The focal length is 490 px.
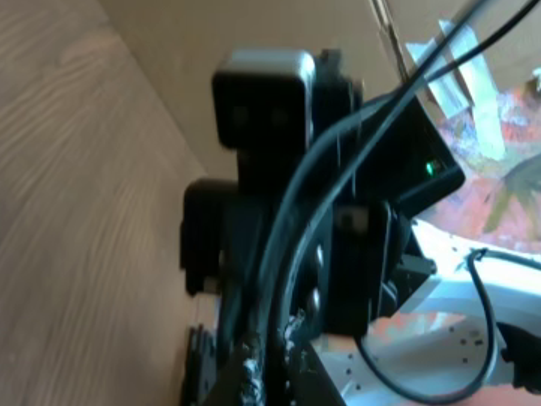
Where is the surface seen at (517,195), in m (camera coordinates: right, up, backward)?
(0.563, 0.017, -1.093)

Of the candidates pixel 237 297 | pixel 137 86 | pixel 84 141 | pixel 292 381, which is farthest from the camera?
pixel 137 86

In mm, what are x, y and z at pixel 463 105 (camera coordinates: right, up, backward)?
(386, 195, -956)

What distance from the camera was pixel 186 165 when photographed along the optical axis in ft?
2.97

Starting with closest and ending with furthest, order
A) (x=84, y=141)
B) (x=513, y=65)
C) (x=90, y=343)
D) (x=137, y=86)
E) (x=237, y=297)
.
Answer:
(x=237, y=297) → (x=90, y=343) → (x=84, y=141) → (x=137, y=86) → (x=513, y=65)

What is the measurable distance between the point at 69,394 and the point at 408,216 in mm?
324

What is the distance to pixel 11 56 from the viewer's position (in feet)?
1.73

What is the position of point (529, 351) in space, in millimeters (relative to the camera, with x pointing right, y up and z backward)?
(244, -139, -454)

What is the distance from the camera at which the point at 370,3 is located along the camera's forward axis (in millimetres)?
841

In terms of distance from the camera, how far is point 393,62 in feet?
2.96

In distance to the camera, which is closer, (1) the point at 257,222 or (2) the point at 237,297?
(2) the point at 237,297

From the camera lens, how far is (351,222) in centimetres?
23.3

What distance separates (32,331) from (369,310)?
0.31m

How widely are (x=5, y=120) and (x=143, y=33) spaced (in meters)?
0.43

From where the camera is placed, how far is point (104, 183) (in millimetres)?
607

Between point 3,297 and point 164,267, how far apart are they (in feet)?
0.92

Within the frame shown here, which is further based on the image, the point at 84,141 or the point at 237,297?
the point at 84,141

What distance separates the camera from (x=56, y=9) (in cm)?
66.3

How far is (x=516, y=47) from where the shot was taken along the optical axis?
896 millimetres

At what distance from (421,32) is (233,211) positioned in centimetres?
78.6

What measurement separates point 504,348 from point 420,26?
613 mm

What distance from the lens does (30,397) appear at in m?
0.39

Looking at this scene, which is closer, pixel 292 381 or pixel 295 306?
pixel 292 381
